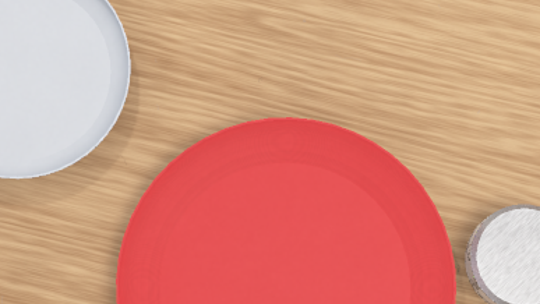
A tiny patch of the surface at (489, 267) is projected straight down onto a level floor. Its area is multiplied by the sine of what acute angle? Approx. 90 deg
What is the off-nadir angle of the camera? Approx. 10 deg
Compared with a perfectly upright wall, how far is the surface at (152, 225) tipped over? Approx. 64 deg
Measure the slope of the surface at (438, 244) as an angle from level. Approx. 32 deg
